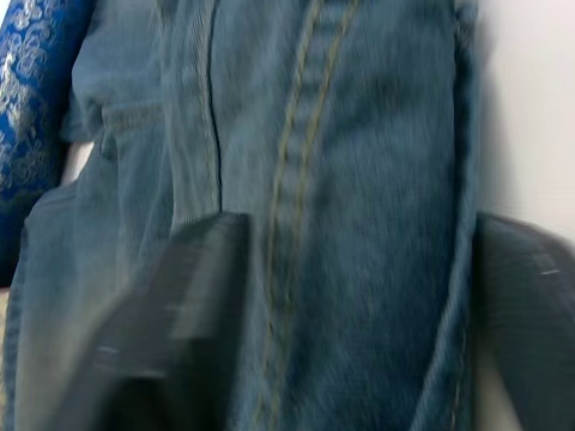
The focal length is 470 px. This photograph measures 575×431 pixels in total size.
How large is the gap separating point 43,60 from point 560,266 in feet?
1.337

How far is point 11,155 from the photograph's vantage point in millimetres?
363

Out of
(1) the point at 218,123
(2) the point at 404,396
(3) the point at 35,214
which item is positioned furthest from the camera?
(3) the point at 35,214

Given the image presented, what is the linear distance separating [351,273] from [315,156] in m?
0.025

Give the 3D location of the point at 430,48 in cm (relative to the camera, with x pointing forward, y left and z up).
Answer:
(9.3, -2.9, 3.4)

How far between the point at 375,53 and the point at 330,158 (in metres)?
0.024

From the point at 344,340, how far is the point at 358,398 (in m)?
0.010

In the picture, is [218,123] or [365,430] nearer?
[365,430]

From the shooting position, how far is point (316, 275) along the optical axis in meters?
0.095

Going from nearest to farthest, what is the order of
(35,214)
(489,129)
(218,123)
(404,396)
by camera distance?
(404,396) → (489,129) → (218,123) → (35,214)

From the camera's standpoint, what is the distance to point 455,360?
8.1cm

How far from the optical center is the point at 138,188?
7.87 inches

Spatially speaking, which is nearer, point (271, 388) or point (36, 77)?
point (271, 388)

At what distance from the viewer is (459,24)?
4.09 inches

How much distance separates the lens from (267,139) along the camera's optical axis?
0.358 ft

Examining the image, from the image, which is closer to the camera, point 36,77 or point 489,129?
point 489,129

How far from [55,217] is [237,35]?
258 millimetres

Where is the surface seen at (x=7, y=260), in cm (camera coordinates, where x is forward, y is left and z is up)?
(36.7, 21.2, -3.4)

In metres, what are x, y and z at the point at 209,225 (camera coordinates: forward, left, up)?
(0.078, 0.013, -0.002)

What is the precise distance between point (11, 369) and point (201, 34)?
281 millimetres

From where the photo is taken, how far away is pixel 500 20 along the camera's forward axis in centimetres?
10.6

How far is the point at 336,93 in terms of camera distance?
3.86 inches

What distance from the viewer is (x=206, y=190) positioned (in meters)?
0.136
